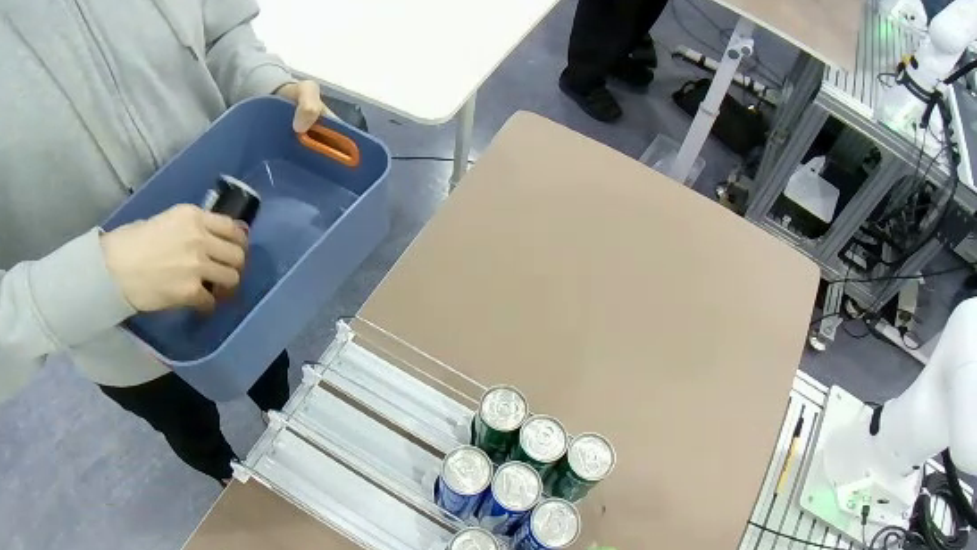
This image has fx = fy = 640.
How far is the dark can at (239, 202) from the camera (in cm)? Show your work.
Actual span ≈ 4.5 cm
Opposite edges: (213, 191), (258, 210)
Span in the image = √((258 − 213)² + (210 − 191)²) = 49 px
Depth = focal length × actual span / span in the image = 640 × 4.5 / 49 = 58.8 cm
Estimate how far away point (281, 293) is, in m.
0.54
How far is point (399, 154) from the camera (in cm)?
219.7
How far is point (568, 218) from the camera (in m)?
0.95
